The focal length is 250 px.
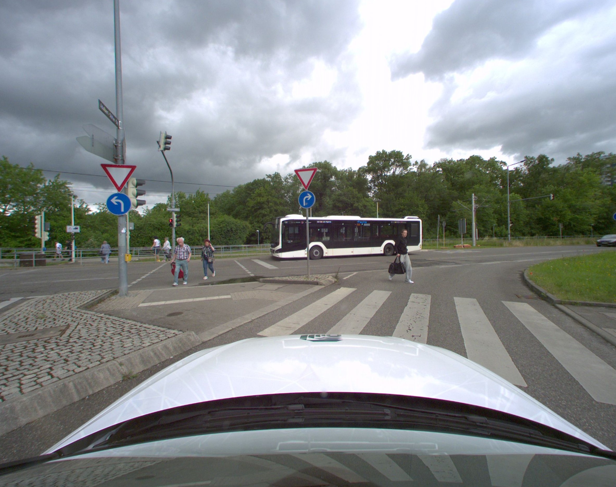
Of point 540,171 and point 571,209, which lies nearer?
point 571,209

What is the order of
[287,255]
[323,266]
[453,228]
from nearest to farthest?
[323,266]
[287,255]
[453,228]

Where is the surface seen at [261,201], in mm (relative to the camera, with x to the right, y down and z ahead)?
(-10489, -9668, 58479)

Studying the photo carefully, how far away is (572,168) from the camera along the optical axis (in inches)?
2564

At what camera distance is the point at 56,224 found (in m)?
28.3

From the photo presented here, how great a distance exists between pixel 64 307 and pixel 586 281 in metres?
12.8

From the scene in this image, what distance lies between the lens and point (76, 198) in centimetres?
3385

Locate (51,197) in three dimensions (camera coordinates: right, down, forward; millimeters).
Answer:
(-30845, -5447, 31669)

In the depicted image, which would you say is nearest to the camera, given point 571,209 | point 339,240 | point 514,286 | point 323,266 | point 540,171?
point 514,286

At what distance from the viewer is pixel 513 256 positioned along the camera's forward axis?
17285 mm

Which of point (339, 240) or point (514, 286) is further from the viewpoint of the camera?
point (339, 240)

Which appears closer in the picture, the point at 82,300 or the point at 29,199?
the point at 82,300

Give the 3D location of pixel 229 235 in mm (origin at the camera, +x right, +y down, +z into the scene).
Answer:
(-11690, -1233, 38486)

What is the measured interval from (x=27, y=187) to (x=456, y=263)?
4147 cm

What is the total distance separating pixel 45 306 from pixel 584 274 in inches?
567

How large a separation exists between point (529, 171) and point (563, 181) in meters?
8.46

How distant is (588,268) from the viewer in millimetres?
8770

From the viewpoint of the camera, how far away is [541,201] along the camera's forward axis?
66626 mm

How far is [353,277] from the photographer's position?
943cm

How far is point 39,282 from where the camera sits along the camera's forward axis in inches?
396

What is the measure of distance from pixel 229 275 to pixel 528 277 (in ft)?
35.3

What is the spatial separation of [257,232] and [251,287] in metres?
51.0

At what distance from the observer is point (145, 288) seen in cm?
817
